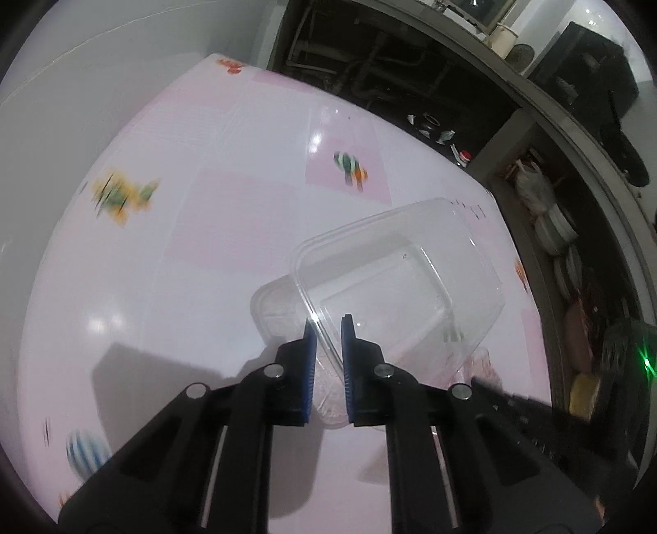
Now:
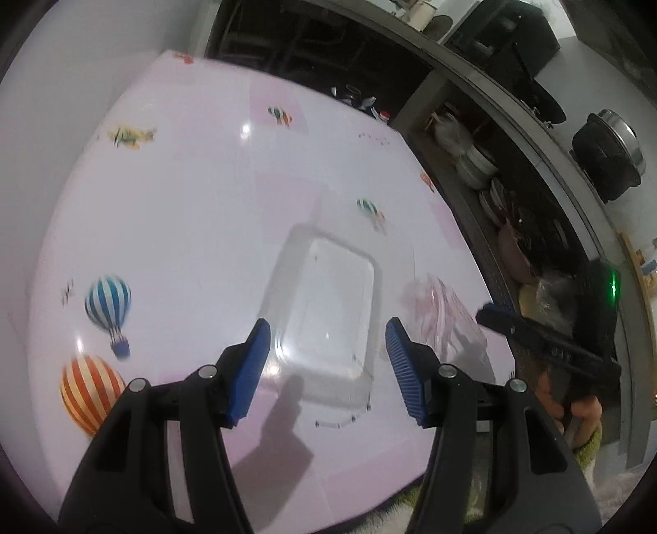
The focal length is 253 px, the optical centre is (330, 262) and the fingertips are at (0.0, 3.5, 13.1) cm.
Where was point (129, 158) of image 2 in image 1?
[112, 235]
